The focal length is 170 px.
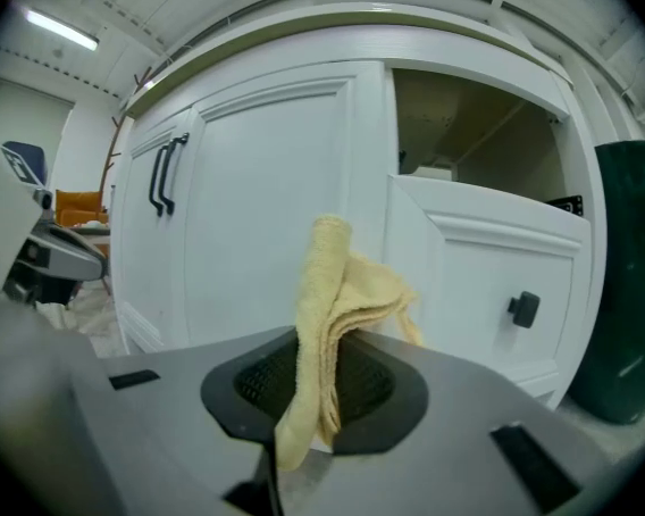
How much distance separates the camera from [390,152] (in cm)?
12.8

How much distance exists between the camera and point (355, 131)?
0.13 m

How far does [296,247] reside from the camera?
0.515 ft

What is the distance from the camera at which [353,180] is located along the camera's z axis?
138mm

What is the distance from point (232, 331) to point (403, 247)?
205 millimetres

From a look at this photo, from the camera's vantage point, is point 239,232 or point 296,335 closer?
point 296,335

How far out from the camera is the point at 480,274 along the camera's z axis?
118mm

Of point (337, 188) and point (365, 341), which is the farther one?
point (337, 188)

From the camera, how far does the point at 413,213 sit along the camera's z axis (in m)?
0.13

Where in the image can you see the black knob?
(524,310)

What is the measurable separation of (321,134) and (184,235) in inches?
8.41

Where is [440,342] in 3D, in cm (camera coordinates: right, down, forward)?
(10.5, 7.9, 13.1)

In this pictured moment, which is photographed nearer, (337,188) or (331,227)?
(331,227)

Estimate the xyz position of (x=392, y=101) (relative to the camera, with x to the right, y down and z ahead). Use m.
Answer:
(0.069, -0.150, 0.120)

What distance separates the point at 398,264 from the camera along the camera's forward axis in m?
0.14

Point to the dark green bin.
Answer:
(641, 285)

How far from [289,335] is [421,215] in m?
0.13

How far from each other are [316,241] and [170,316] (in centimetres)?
28.5

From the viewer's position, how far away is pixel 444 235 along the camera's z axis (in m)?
0.12
